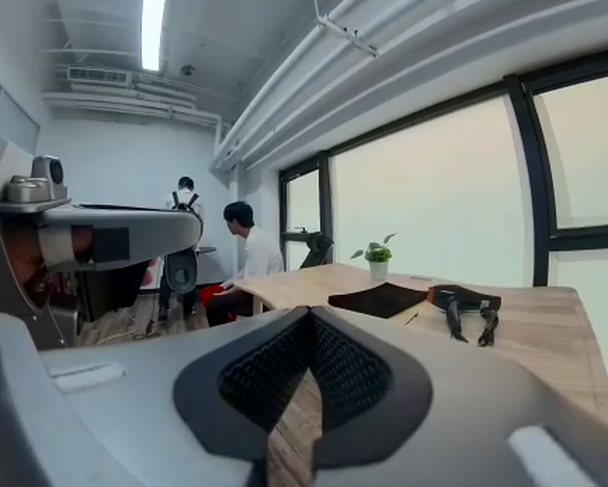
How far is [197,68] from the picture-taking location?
83.97 inches

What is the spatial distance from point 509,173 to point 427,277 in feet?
2.417

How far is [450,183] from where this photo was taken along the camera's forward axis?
1117 millimetres

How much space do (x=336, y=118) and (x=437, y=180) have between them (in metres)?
0.877

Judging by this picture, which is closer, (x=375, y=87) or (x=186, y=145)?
(x=375, y=87)

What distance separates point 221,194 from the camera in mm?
3231

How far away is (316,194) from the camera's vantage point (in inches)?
87.35

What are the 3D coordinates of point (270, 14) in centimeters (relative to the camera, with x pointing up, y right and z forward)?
(230.3, -38.9, 141.0)

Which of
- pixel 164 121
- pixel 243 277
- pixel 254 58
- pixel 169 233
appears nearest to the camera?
pixel 169 233

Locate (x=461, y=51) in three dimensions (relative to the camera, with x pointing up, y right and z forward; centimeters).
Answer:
(91.8, 78.4, 62.4)

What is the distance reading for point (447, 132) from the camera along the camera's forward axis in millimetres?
1063

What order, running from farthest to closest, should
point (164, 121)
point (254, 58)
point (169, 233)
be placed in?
point (164, 121), point (254, 58), point (169, 233)

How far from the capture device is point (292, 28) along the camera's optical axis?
159.9 centimetres

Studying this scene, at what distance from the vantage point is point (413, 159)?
51.02 inches

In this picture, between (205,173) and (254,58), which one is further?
(205,173)

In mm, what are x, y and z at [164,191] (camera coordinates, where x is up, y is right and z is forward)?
(694, -2044, 2754)

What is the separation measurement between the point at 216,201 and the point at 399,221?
2755mm

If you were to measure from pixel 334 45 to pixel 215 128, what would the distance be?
279.5 centimetres

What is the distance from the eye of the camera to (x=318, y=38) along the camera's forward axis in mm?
768

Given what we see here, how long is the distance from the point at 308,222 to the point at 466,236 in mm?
1618

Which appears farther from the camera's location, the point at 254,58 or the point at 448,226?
the point at 254,58

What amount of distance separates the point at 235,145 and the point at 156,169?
4.324 ft

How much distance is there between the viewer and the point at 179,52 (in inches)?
70.36
